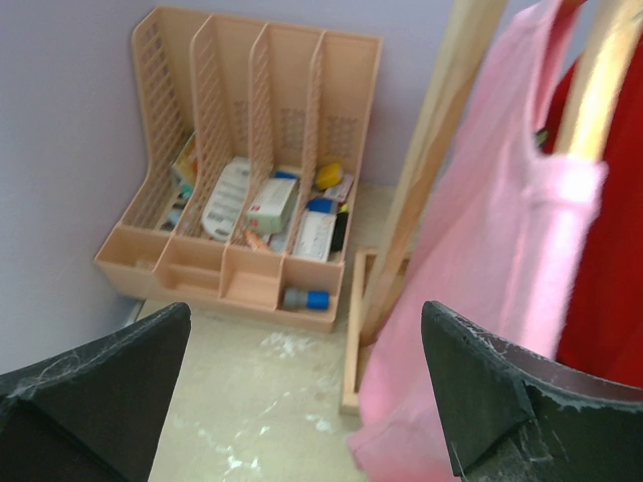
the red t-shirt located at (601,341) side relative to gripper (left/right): Right
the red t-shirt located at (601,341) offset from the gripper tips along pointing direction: 11.2 centimeters
